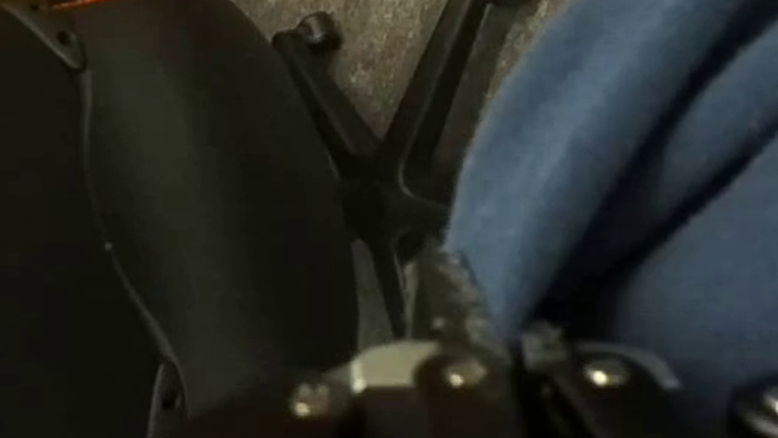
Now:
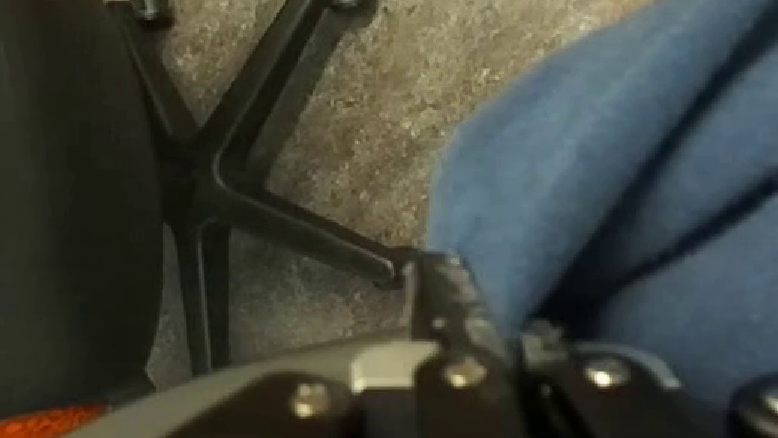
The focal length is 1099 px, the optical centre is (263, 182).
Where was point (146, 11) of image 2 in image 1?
[313, 35]
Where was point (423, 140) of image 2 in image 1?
hidden
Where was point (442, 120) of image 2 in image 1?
hidden
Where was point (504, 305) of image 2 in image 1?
on the gripper
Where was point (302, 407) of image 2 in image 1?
on the gripper
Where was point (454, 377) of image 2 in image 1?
on the gripper
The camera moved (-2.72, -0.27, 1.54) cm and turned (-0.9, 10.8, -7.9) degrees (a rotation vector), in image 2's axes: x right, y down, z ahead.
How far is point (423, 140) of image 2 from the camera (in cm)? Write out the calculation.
Match in image 1: hidden, so can't triangulate
Depth by eye ≈ 118.4 cm
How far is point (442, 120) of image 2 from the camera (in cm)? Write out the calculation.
Match in image 1: hidden, so can't triangulate
Depth by eye ≈ 117.0 cm
